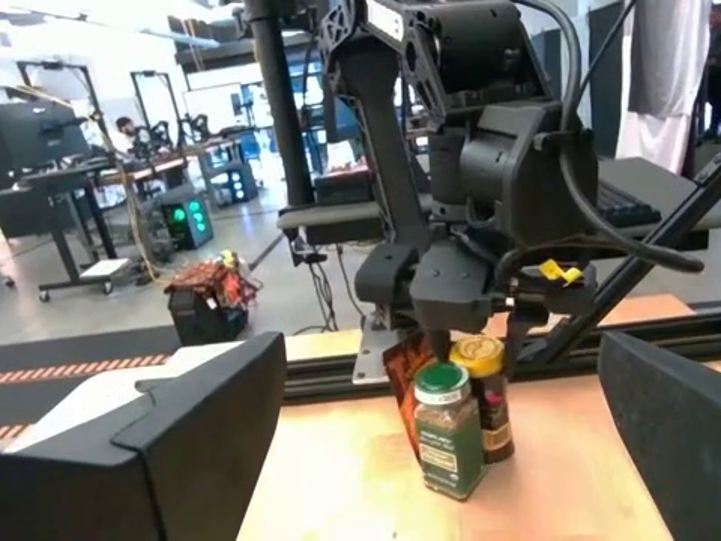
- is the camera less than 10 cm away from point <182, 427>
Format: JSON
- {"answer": true}
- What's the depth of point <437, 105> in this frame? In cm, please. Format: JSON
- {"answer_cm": 29.7}
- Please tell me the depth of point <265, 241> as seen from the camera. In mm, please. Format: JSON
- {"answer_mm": 4448}
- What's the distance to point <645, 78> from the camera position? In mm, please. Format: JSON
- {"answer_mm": 3610}
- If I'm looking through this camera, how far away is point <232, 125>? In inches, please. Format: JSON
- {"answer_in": 207.1}
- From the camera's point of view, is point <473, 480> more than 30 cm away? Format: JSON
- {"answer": true}
